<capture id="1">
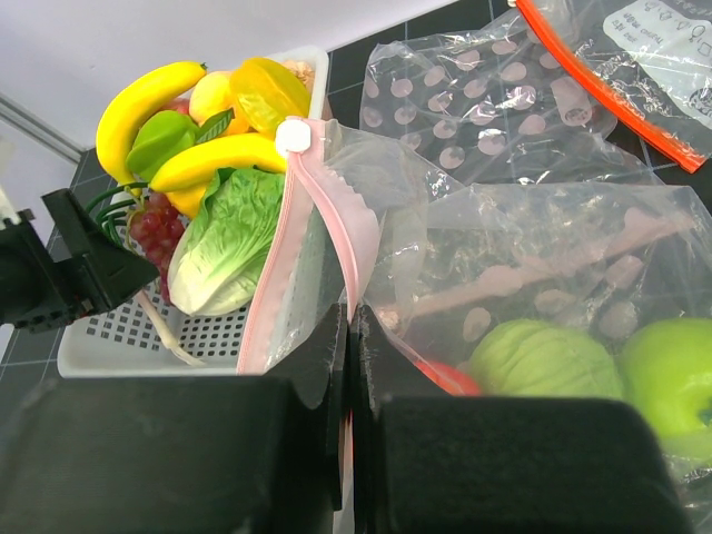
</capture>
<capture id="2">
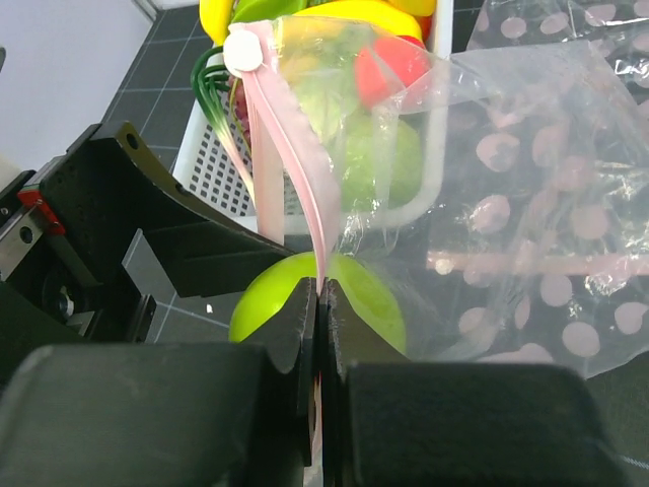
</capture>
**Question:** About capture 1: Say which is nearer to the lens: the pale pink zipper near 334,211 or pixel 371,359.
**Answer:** It looks like pixel 371,359 is nearer.

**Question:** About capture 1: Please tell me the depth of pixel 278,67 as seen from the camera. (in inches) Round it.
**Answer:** 16 in or so.

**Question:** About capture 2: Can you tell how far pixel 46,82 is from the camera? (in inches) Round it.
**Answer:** It's roughly 25 in from the lens.

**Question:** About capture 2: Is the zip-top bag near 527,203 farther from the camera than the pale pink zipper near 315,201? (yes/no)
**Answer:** yes

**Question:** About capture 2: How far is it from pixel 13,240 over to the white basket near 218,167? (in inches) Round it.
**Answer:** My estimate is 13 in.

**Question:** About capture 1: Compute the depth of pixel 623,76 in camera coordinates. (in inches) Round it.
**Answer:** Its depth is about 14 in.

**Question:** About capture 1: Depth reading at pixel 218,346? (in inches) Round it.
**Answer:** Roughly 18 in from the viewpoint.

